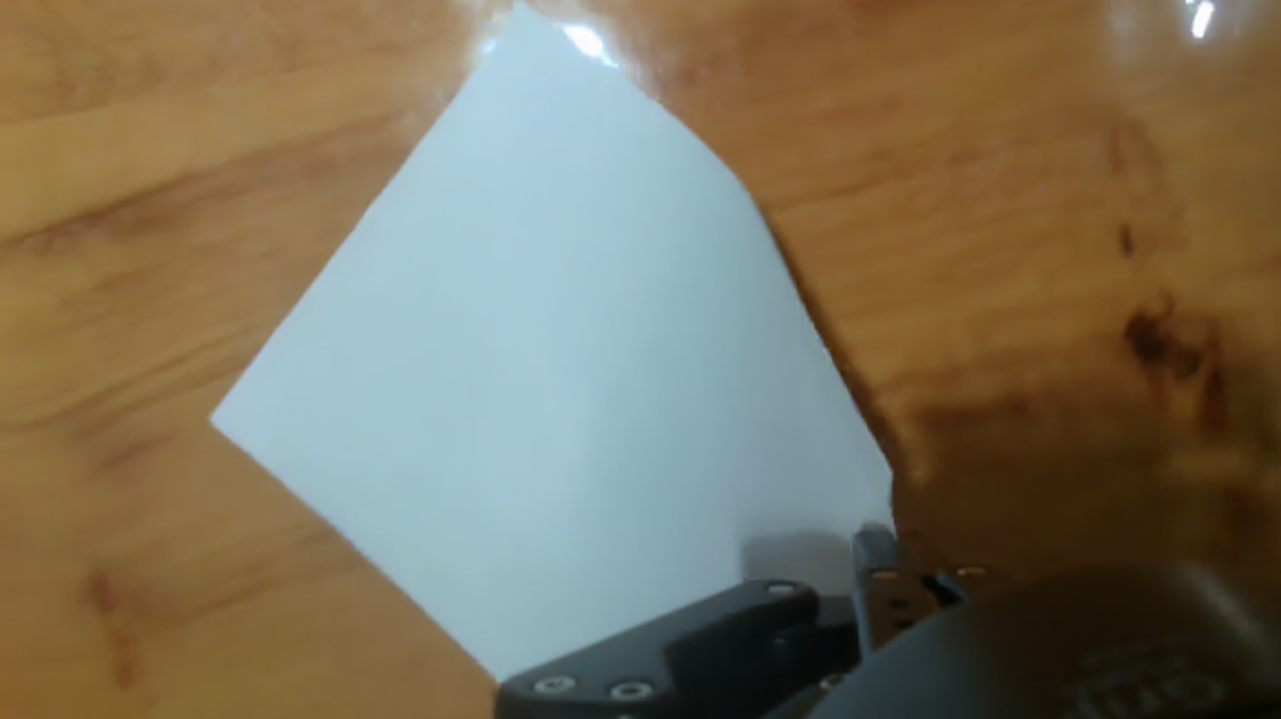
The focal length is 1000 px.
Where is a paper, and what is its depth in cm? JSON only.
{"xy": [543, 399], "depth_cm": 38.5}
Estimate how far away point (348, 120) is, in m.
0.396
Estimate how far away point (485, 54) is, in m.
0.395
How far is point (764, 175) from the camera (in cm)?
40.1
